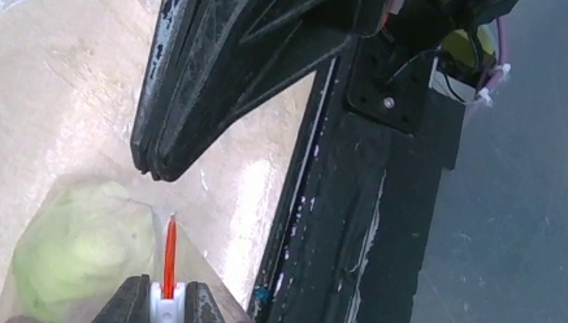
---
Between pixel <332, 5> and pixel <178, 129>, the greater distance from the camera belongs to pixel <332, 5>.
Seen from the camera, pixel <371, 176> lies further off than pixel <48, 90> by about 8 centimetres.
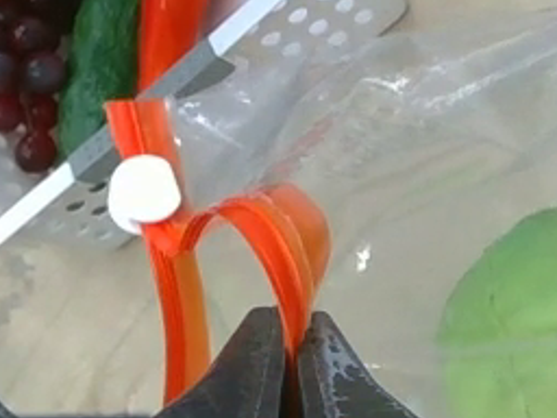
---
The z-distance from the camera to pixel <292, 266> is 13 centimetres.
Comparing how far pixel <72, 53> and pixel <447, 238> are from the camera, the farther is pixel <72, 53>.
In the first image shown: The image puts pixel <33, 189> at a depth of 37 centimetres.
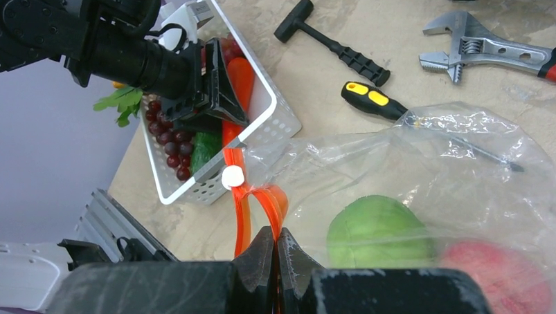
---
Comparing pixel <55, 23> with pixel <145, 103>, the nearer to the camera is pixel <55, 23>.
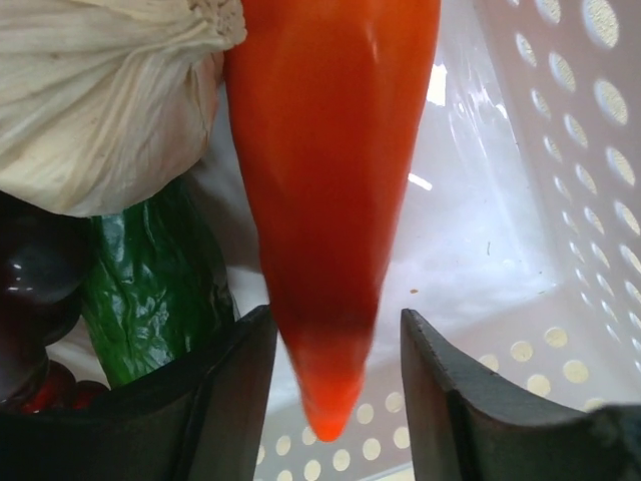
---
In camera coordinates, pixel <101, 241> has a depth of 10 centimetres.
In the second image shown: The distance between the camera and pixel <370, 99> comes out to 39 centimetres.
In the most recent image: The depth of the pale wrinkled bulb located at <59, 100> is 6 centimetres.
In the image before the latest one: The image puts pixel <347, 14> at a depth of 43 centimetres.
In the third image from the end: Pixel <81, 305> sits 49 centimetres from the camera.
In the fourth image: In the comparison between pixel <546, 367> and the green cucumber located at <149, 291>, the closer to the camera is the green cucumber located at <149, 291>.
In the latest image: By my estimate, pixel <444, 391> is 8 centimetres from the camera.
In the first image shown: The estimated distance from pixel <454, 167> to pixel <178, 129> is 41 centimetres.
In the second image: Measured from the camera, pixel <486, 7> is 38 centimetres away.
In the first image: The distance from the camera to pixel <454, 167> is 51 centimetres.
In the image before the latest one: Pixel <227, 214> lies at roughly 44 centimetres from the camera.
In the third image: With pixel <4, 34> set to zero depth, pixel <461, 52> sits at 8 centimetres.
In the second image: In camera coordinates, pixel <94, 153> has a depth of 38 centimetres.
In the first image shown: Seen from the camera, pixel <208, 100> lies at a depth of 13 centimetres.
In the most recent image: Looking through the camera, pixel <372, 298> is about 11 centimetres away.
